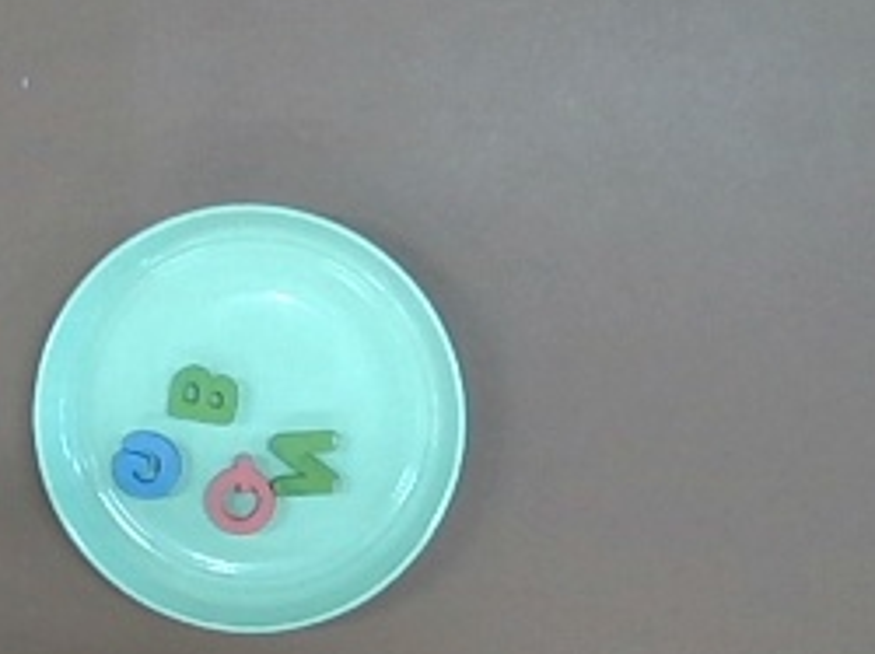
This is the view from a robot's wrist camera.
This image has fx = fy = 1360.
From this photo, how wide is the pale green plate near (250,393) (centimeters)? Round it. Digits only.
20
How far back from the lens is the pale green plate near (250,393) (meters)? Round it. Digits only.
0.64
